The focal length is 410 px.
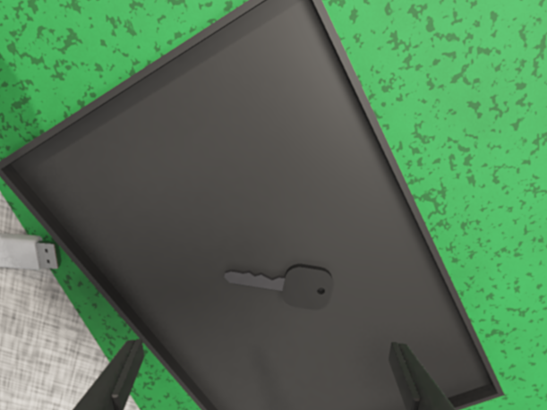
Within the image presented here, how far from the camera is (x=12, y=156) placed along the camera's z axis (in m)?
0.177

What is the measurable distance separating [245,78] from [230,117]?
0.017 meters

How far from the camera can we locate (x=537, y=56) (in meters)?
0.164

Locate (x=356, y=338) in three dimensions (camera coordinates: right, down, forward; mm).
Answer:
(45, 72, 220)

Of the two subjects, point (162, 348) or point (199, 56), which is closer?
point (199, 56)

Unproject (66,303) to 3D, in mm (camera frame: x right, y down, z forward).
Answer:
(-112, 54, 221)

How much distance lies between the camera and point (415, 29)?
16.2 centimetres

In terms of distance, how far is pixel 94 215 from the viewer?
195 millimetres

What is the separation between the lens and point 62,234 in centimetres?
19.5

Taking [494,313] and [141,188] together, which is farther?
[494,313]

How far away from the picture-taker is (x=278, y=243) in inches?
7.81

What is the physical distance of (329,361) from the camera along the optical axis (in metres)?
0.227

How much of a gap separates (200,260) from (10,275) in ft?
0.339

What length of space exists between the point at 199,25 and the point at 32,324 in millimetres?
185

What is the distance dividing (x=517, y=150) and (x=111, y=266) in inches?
7.76

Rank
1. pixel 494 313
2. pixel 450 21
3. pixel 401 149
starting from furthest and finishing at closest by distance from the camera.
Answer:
pixel 494 313, pixel 401 149, pixel 450 21

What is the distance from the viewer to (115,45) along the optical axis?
0.548 feet
